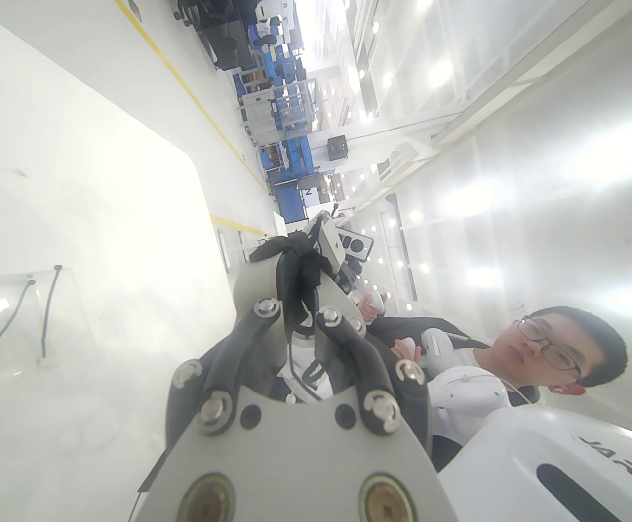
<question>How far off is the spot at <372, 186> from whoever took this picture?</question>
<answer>Close to 267 inches.</answer>
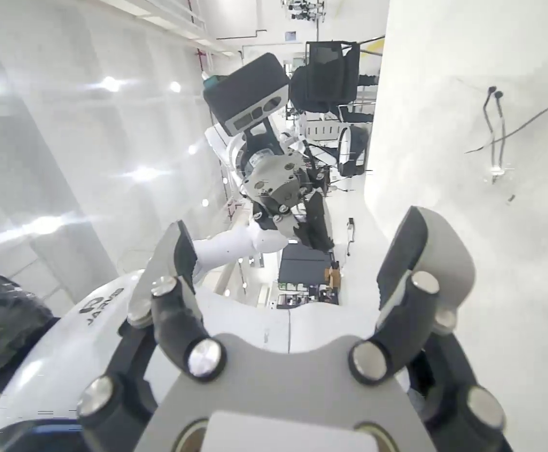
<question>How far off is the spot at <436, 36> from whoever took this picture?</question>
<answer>Close to 11 inches.</answer>
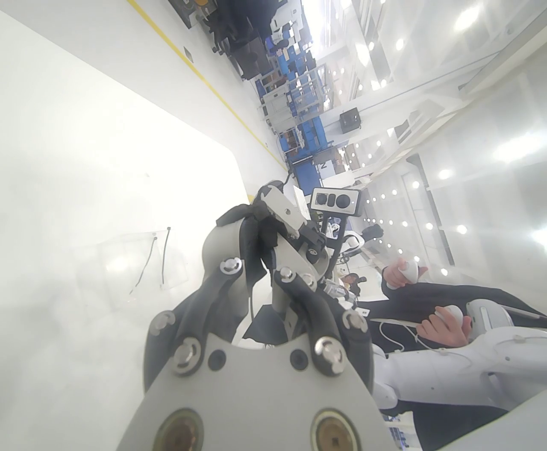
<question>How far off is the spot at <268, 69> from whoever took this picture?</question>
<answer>Close to 157 inches.</answer>
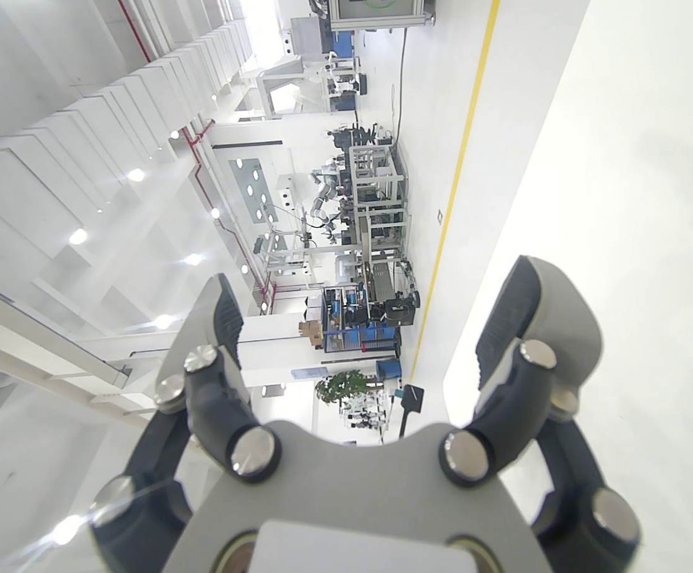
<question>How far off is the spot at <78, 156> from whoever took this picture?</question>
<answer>Close to 111 inches.</answer>
